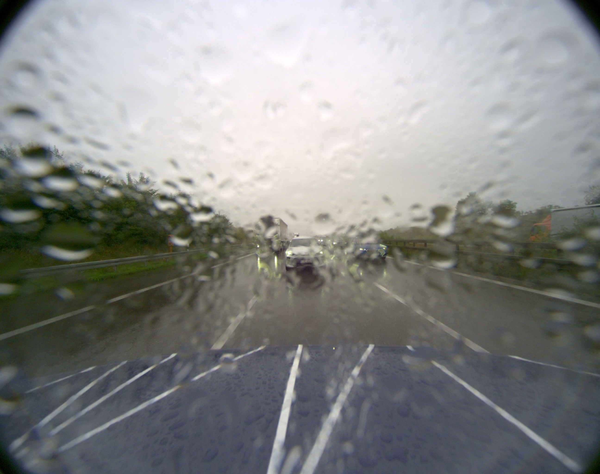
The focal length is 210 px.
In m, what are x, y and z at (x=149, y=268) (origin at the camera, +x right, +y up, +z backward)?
(-8.96, -1.74, -12.47)

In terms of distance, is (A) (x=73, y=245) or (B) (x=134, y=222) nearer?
(A) (x=73, y=245)

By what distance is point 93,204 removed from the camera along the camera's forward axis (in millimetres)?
12729

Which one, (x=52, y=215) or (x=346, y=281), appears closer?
(x=346, y=281)

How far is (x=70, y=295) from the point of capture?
23.2 ft

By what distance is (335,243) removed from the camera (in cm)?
2697

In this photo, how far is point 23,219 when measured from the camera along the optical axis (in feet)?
34.0

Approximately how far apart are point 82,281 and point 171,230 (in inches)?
496

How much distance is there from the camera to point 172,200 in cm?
2477

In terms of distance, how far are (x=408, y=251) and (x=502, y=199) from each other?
75.4 metres

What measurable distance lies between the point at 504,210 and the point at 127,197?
8776 centimetres

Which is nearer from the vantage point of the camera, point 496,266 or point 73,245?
point 496,266

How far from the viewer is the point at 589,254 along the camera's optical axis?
17.2ft

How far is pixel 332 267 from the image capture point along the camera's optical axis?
36.6 ft

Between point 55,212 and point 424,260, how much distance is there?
65.4 feet

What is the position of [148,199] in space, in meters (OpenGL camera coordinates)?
(-14.87, 3.92, -20.53)

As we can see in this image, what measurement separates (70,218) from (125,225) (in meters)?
3.36

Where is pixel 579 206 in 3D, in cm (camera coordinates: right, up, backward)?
(4157, 497, -3146)

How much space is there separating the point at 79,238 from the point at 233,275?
1081cm

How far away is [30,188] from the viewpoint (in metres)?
10.9

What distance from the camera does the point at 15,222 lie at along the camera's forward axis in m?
9.90

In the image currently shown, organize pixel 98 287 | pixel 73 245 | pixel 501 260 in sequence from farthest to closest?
pixel 73 245
pixel 98 287
pixel 501 260

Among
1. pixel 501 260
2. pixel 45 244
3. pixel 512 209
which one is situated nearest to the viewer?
pixel 501 260
